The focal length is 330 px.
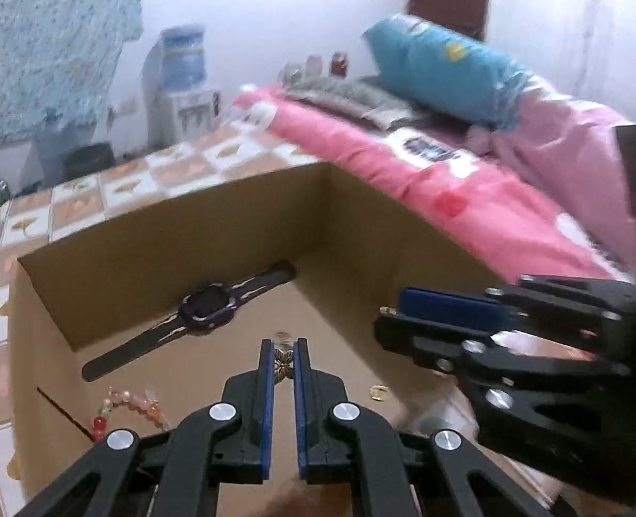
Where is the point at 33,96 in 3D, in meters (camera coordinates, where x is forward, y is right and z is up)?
(1.064, -1.457, 0.885)

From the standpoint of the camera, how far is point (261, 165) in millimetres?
513

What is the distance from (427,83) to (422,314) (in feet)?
2.52

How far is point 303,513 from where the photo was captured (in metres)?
0.17

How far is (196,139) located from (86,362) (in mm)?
507

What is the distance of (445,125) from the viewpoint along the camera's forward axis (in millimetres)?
792

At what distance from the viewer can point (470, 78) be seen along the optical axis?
0.62 metres

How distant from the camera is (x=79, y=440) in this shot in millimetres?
145

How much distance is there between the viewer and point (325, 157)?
1.807ft

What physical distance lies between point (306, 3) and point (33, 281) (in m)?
2.39

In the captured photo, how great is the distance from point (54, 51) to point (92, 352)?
181.0 cm

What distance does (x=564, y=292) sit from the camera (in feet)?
0.42

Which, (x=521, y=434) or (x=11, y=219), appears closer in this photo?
(x=521, y=434)

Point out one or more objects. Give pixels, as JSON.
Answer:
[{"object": "small bronze-coloured ornament", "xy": [283, 363]}]

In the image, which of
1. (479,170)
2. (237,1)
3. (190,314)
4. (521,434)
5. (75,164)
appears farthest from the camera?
(237,1)

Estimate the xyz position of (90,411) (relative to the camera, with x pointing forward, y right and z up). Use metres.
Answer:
(0.193, -0.178, -0.122)

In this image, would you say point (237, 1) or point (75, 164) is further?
point (237, 1)

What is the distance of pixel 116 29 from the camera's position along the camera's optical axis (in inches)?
46.65
